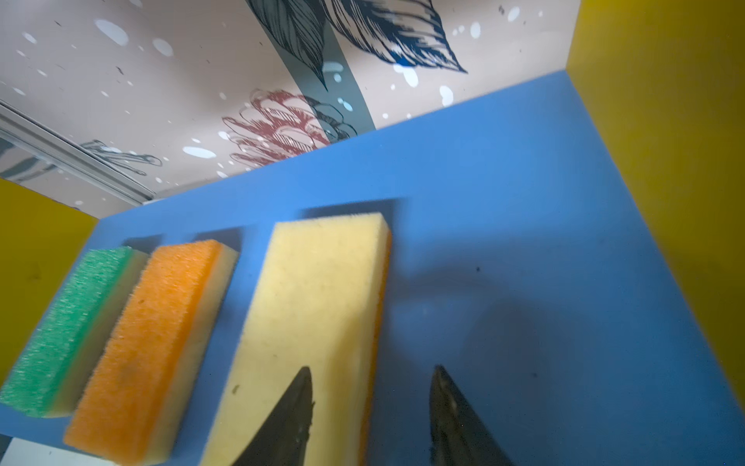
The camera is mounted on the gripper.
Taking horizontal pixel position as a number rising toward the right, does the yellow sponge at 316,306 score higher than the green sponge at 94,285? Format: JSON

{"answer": "yes"}

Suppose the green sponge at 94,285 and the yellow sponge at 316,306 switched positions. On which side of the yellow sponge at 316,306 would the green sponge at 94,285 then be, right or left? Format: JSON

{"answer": "right"}

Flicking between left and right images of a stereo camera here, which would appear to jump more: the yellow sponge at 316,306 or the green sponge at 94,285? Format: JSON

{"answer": "the yellow sponge"}

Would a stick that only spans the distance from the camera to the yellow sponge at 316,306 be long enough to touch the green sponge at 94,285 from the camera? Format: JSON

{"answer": "no"}

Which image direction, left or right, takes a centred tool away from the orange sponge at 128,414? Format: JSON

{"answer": "right"}

